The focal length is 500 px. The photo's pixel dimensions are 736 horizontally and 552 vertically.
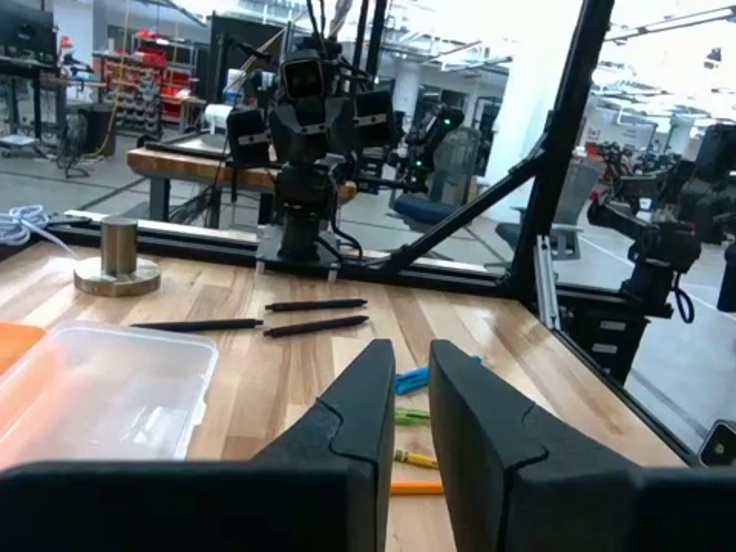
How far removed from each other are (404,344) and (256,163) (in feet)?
0.90

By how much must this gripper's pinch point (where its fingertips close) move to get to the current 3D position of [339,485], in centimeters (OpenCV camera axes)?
(-1.3, -0.4, -7.2)

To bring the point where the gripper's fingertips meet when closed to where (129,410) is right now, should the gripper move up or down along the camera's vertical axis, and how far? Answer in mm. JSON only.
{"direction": "down", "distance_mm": 84}

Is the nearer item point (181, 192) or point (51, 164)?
point (181, 192)

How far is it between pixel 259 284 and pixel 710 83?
5210 millimetres

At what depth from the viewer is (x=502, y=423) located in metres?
0.07

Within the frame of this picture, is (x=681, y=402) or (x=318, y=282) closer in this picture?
(x=318, y=282)

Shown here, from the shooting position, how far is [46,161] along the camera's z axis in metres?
5.01

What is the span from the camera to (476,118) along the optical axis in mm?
4836

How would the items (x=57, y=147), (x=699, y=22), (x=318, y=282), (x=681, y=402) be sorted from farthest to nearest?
1. (x=57, y=147)
2. (x=699, y=22)
3. (x=681, y=402)
4. (x=318, y=282)

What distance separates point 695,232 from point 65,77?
5357 mm

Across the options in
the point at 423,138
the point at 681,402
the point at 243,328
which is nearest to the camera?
the point at 243,328

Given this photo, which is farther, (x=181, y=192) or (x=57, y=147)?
(x=57, y=147)

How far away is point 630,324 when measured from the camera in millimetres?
841

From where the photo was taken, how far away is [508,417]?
69 millimetres

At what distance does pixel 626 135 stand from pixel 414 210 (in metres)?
2.93

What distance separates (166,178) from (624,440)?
5.386 feet

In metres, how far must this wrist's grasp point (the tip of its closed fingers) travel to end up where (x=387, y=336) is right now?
0.49

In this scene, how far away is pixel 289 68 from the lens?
55.9 cm

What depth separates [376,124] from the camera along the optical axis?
1.900ft

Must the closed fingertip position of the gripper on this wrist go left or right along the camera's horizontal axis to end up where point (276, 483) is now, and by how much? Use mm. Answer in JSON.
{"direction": "left", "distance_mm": 17}

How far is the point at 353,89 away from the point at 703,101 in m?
5.08

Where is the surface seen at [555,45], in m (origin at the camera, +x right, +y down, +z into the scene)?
(1.719, -2.113, 4.521)

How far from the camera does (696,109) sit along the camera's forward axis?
176.94 inches

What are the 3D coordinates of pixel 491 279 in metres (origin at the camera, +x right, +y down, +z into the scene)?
(0.208, 0.006, 0.838)

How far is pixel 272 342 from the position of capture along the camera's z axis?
1.759 ft

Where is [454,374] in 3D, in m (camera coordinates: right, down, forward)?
(0.015, 0.017, 0.086)
